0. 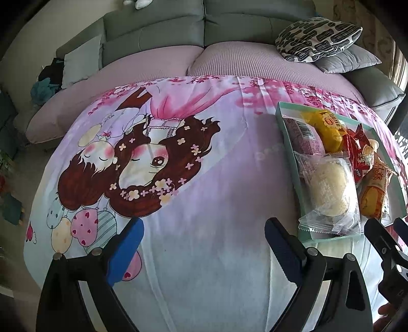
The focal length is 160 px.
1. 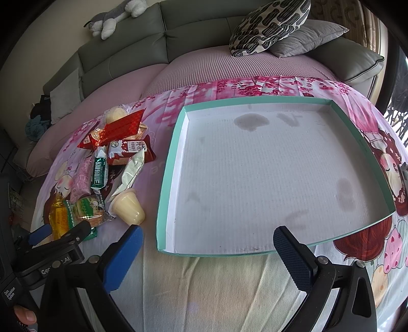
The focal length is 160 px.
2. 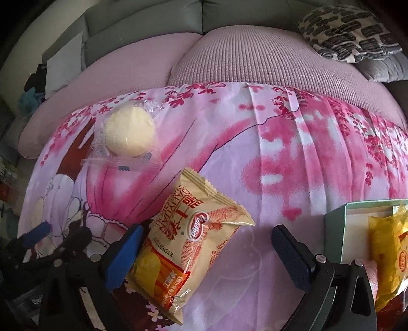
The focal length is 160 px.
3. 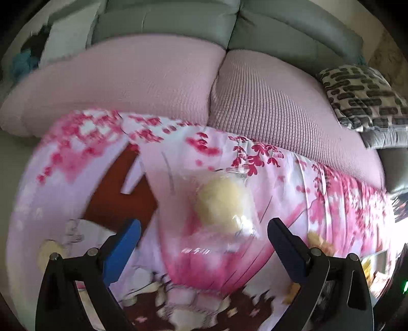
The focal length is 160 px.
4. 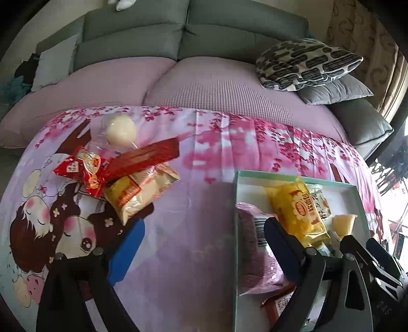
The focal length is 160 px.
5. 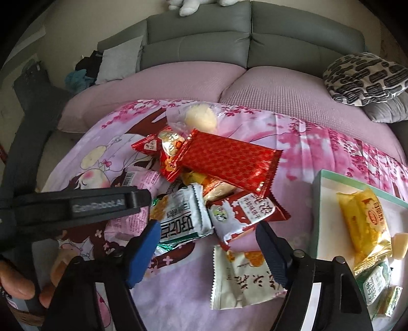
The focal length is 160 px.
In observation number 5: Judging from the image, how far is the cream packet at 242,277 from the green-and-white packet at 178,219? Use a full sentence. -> The estimated distance from the green-and-white packet at 178,219 to the cream packet at 242,277 is 8 centimeters.
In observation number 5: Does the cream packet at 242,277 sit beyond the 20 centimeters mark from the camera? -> no
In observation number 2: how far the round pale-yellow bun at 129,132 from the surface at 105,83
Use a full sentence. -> Measured in 3D, the distance from the round pale-yellow bun at 129,132 to the surface at 105,83 is 36 centimeters.
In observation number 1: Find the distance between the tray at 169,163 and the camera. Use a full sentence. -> Looking through the camera, the tray at 169,163 is about 19 centimeters away.
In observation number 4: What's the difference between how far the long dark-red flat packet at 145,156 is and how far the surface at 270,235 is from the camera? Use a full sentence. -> The long dark-red flat packet at 145,156 is farther from the camera than the surface at 270,235 by 9 centimeters.
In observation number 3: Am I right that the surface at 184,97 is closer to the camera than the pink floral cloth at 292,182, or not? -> no
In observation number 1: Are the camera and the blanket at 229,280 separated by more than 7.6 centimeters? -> yes
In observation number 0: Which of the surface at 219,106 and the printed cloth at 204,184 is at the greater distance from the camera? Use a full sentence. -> Comparing how far the surface at 219,106 and the printed cloth at 204,184 are from the camera, the farther is the surface at 219,106.
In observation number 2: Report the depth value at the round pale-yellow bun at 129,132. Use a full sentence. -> Seen from the camera, the round pale-yellow bun at 129,132 lies at a depth of 13 centimeters.
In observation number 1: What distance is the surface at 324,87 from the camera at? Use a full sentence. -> The depth at the surface at 324,87 is 27 centimeters.
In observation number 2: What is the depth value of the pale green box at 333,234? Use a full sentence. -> The pale green box at 333,234 sits 8 centimeters from the camera.
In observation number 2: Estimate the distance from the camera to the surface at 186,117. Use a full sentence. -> The surface at 186,117 is at a depth of 17 centimeters.
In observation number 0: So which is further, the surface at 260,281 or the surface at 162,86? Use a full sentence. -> Of the surface at 260,281 and the surface at 162,86, the one sitting further away is the surface at 162,86.
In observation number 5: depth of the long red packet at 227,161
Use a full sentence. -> Relative to the camera, the long red packet at 227,161 sits at a depth of 17 centimeters.
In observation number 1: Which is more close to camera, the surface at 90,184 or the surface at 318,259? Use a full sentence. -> Comparing the surface at 90,184 with the surface at 318,259, the nearer to the camera is the surface at 318,259.
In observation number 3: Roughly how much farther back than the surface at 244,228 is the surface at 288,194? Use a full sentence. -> Subtracting the depth of the surface at 244,228 from that of the surface at 288,194 gives 6 centimeters.
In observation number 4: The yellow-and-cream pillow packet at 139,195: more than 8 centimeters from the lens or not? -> yes
